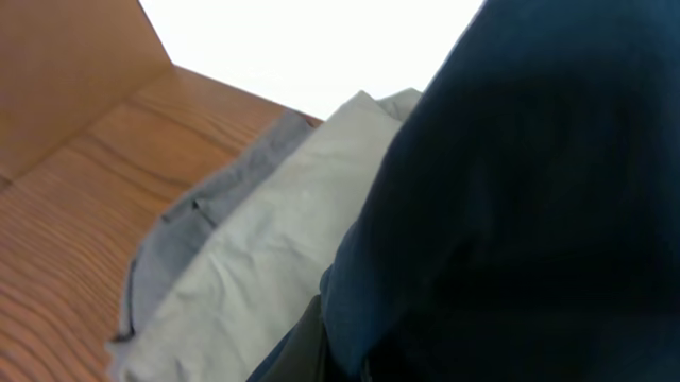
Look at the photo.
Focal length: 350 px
The distance from the camera to the surface at (363,153) is 25 centimetres.
The estimated depth of the surface at (23,19) from the camera is 30 centimetres.
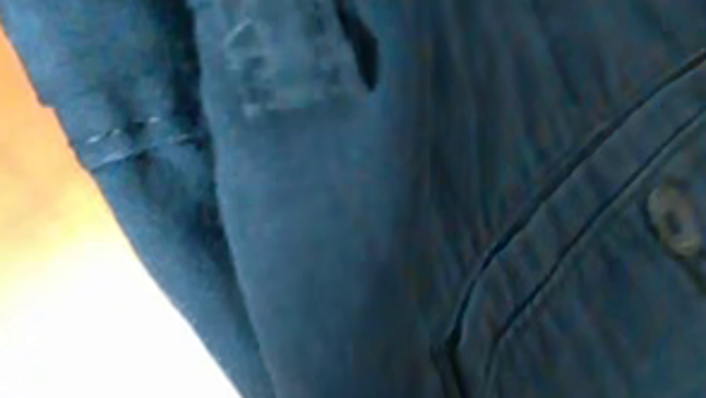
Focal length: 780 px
The distance from the camera to the surface at (459,128) is 21 centimetres.
The estimated depth of the surface at (517,358) from the camera is 21 centimetres.
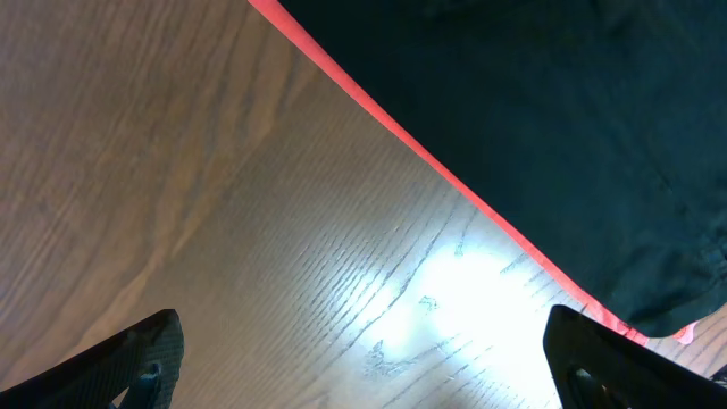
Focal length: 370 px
The distance from the camera to the surface at (517,100) is 26 centimetres.
The estimated depth of the surface at (359,159) from the camera is 28 centimetres.
